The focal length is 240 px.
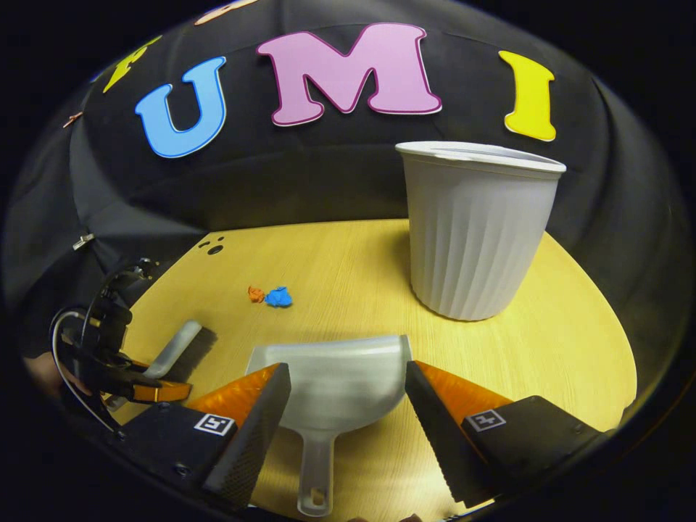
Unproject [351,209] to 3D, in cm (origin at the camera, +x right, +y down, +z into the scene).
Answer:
(1.1, -15.3, 59.9)

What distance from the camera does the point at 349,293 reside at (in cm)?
38.5

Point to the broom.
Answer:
[177, 344]

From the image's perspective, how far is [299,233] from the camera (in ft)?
2.054

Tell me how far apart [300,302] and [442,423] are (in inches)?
13.02

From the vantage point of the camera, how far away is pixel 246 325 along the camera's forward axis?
34.5cm

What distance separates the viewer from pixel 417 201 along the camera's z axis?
243 mm

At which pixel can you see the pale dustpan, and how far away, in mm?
[336,384], 237 mm

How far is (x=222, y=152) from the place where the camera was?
1.590 ft

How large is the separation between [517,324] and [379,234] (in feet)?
1.255

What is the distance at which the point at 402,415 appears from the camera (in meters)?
0.191

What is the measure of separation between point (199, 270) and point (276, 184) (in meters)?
0.334

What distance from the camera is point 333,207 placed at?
603 millimetres

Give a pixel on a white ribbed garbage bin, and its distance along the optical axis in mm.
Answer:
(477, 232), 202 mm

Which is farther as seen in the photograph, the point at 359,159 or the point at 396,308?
the point at 359,159

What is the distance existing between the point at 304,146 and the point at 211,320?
46.6 centimetres

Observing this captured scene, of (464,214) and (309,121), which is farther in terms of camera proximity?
(309,121)

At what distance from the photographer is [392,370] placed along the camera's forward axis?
9.58 inches

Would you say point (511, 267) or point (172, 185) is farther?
point (172, 185)

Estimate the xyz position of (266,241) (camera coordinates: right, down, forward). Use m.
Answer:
(-0.227, -0.064, 0.615)
